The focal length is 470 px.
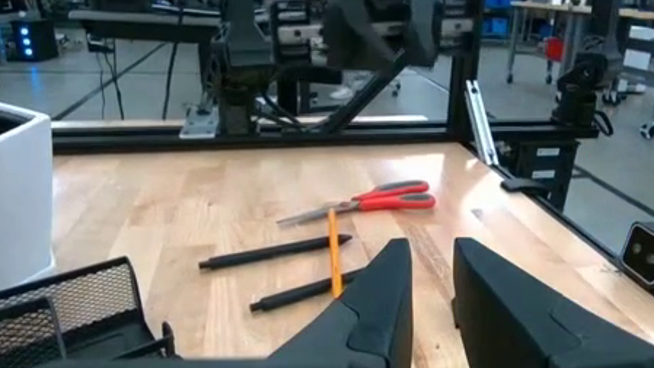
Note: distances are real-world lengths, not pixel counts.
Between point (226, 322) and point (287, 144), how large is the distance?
41.0cm

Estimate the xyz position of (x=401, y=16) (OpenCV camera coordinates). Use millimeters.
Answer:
(63, -142, 392)

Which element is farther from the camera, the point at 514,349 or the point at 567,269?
the point at 567,269

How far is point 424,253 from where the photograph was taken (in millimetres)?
451

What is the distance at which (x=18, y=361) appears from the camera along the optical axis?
0.232m

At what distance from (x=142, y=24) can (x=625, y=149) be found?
340.9 centimetres

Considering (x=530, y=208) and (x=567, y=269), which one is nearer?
(x=567, y=269)

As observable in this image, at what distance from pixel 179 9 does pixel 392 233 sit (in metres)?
1.003

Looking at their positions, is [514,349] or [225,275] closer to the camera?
[514,349]

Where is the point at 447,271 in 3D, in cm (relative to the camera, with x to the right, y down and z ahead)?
(11.1, 8.0, 42.4)

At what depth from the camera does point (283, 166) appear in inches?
26.39

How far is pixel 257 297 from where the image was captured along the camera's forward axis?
1.291ft

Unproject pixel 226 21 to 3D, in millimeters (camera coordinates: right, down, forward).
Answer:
(-136, -225, 663)

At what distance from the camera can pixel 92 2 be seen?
1.303 meters

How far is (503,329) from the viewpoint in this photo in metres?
0.071

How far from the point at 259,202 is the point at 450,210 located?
0.221 m

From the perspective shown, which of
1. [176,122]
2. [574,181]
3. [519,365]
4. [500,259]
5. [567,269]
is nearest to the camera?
[519,365]

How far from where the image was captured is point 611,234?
2.144 m

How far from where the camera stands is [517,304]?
2.71 inches

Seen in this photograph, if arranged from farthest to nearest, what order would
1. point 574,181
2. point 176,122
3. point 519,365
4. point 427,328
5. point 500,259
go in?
1. point 574,181
2. point 176,122
3. point 427,328
4. point 500,259
5. point 519,365

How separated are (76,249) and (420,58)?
357mm

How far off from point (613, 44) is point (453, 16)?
50.5 cm

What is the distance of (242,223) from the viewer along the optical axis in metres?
0.513
